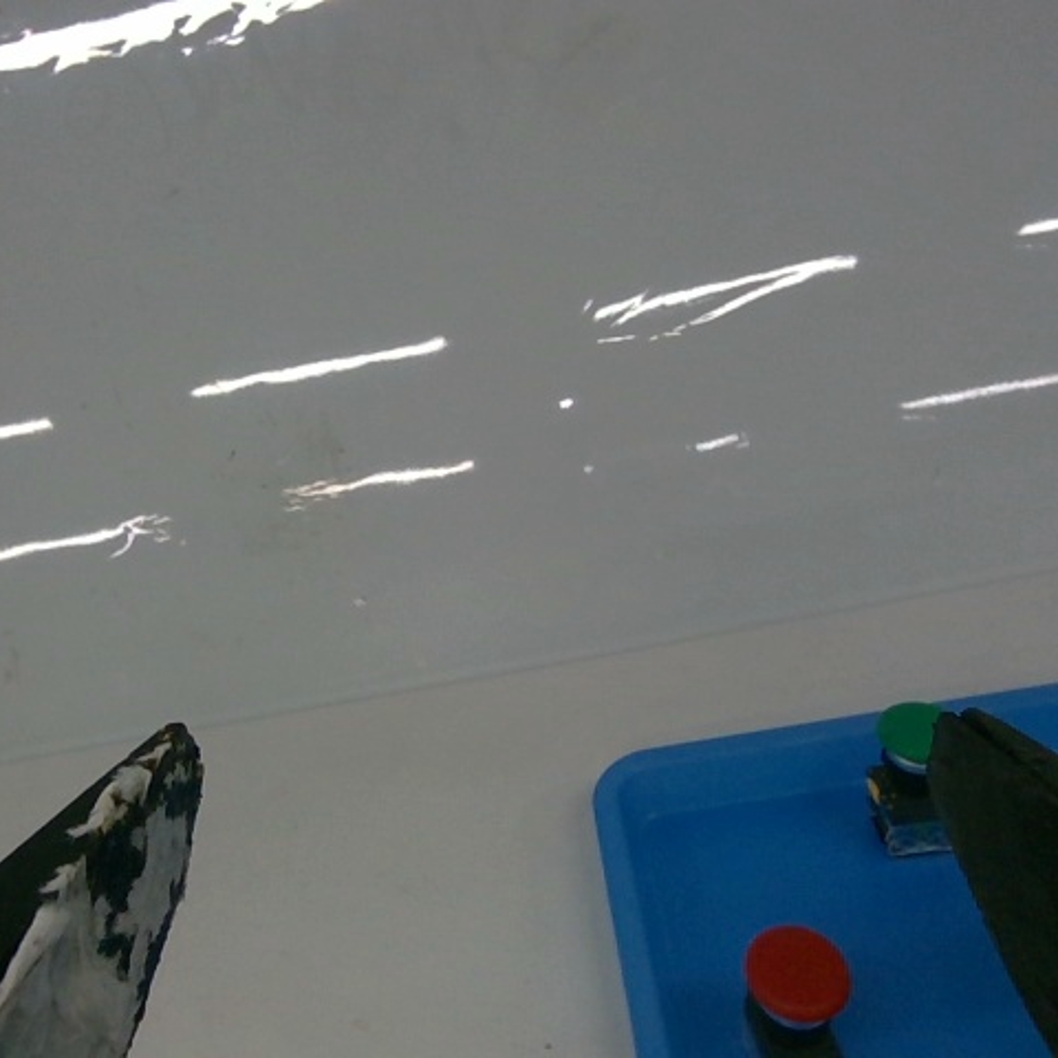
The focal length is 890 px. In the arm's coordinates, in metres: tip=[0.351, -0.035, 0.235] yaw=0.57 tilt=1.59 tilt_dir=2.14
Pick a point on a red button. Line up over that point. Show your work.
Red button: at (801, 973)
Going straight down, the gripper lands: below the image
Error right in the image ≈ 0.066 m
Error up in the image ≈ 0.132 m
Image right, in the arm's axes = (cos(yaw), sin(yaw)) = (cos(0.57), sin(0.57)) = (0.842, 0.540)
Image up, in the arm's axes = (-sin(yaw), cos(yaw)) = (-0.540, 0.842)
Move = error right × image right + error up × image up = 0.066 × (0.842, 0.540) + 0.132 × (-0.540, 0.842) = (-0.016, 0.147) m
New position = tip + move = (0.351, -0.035) + (-0.016, 0.147) = (0.335, 0.112) m
Distance to move = √((-0.016)² + 0.147²) = 0.148 m
Already lined up (within 0.02 m)? 0.148 ≥ 0.02, so no
